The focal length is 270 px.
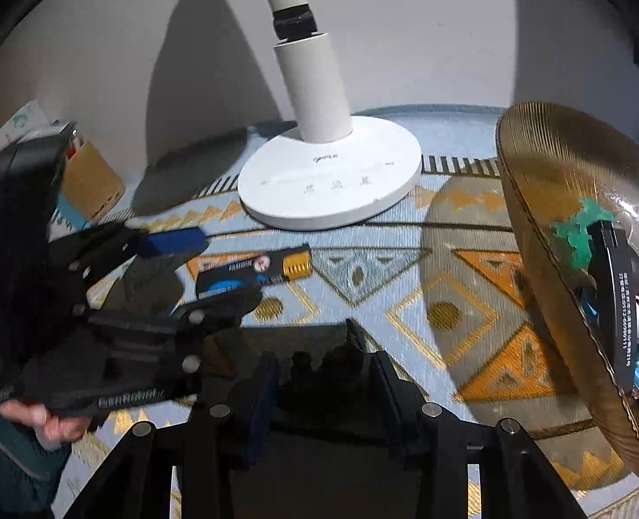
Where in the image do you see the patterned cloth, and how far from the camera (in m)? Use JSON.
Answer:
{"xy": [406, 286], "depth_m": 0.144}

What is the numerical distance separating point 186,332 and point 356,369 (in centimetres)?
7.9

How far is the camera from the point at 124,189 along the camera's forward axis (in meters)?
0.36

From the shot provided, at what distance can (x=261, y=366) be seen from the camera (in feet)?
0.34

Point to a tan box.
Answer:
(91,186)

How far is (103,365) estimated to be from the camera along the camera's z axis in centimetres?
7.3

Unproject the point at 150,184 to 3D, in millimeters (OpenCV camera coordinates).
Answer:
(-248, -118, 332)

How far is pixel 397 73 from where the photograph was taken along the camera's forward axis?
22.3cm

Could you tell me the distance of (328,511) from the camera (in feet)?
0.27

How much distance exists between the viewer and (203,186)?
271mm

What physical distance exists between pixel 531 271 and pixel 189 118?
1.270 ft

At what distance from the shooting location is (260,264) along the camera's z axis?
6.47 inches

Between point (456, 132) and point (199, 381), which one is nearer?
point (199, 381)

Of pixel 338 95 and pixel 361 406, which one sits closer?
pixel 361 406

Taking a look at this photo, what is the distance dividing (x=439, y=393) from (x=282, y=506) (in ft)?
0.31

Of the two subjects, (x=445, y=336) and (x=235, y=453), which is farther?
(x=445, y=336)

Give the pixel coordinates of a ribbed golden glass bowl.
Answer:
[533,225]

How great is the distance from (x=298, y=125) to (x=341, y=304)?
17.3 cm

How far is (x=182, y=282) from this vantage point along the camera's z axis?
18.9 cm

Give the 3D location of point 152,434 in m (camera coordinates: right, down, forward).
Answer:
(-0.052, 0.051, 0.057)
